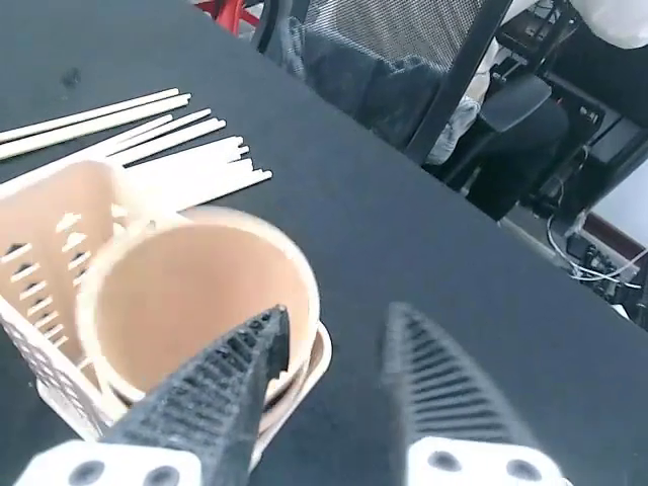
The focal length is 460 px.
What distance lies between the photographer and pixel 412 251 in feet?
1.407

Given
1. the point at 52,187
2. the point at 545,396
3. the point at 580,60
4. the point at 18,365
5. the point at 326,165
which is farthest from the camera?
the point at 580,60

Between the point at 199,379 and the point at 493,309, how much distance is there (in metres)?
0.363

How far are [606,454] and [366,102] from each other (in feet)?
1.973

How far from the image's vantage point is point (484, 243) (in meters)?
0.458

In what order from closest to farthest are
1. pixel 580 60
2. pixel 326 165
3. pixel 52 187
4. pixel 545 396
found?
pixel 52 187
pixel 545 396
pixel 326 165
pixel 580 60

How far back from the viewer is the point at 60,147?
40.1 cm

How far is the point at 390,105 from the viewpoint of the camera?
77.8 centimetres

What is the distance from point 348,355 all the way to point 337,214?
0.140 metres

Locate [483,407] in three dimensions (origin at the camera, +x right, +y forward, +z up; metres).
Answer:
(0.032, 0.090, -0.033)

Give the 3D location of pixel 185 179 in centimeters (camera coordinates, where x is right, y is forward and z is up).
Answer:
(-11.9, 41.3, 5.1)

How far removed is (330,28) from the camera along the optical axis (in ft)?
2.501

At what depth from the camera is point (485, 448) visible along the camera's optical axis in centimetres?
7.8

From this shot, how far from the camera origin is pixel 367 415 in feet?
1.072

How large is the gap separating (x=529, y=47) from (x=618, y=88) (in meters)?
0.310

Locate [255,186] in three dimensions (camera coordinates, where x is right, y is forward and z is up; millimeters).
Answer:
(-58, 428, 47)

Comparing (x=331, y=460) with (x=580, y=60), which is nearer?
(x=331, y=460)

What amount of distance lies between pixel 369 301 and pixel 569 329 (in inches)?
7.56

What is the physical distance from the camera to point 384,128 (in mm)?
802

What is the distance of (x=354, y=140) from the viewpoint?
502 millimetres

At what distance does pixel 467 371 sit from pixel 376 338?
272mm

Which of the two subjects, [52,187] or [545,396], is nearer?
[52,187]

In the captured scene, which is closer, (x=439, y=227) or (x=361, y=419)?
(x=361, y=419)
